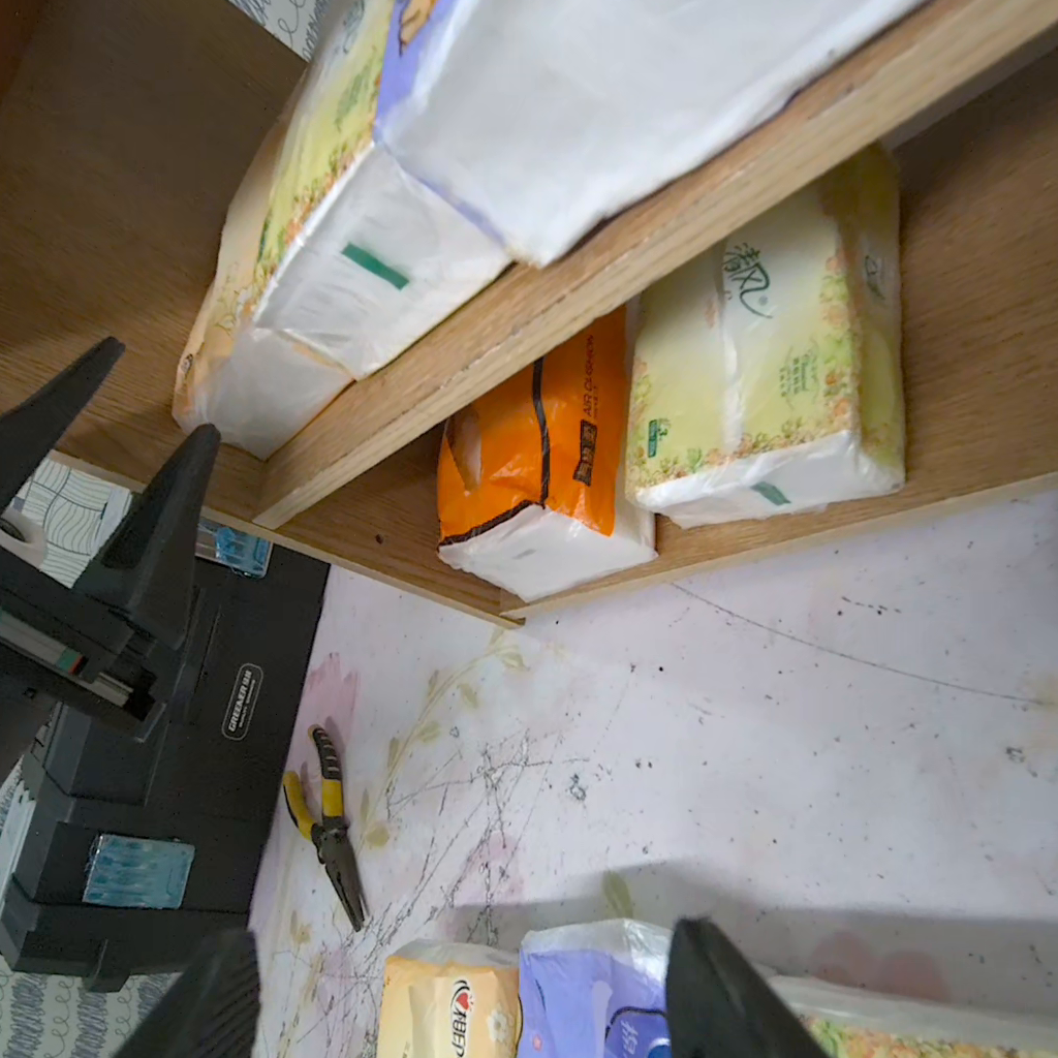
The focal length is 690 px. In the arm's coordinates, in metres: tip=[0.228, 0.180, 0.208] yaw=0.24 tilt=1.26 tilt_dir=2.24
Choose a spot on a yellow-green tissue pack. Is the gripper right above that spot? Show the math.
Yellow-green tissue pack: pixel (765, 370)
Where the gripper would land: (954, 1012)
Gap right in the picture ~ 0.017 m, after correcting for the viewing angle (in raw pixels, the point is left of the landing spot)
Gap up in the picture ~ 0.179 m
Picture right, in the arm's axes = (cos(yaw), sin(yaw)) = (cos(0.24), sin(0.24)) = (0.971, 0.238)
Picture up, in the arm's axes = (-sin(yaw), cos(yaw)) = (-0.238, 0.971)
Move = gap right * picture right + gap up * picture up = 0.017 * (0.971, 0.238) + 0.179 * (-0.238, 0.971) = (-0.026, 0.178) m
Target = tip + move = (0.228, 0.180) + (-0.026, 0.178) = (0.202, 0.358) m
Length of the move = sqrt((-0.026)**2 + 0.178**2) = 0.180 m
Lined up (within 0.02 m)? 0.180 >= 0.02, so no
